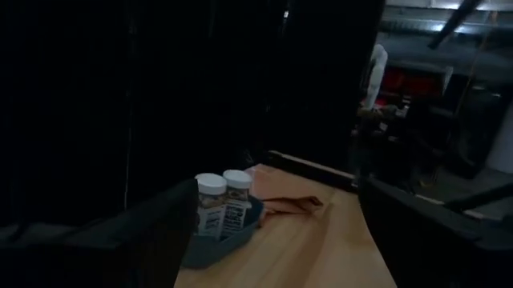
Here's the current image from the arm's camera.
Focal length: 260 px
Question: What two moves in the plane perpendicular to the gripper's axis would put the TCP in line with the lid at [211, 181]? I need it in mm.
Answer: Left 76 millimeters and down 113 millimeters.

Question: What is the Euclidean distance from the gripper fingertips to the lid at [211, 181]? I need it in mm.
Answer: Around 264 millimeters.

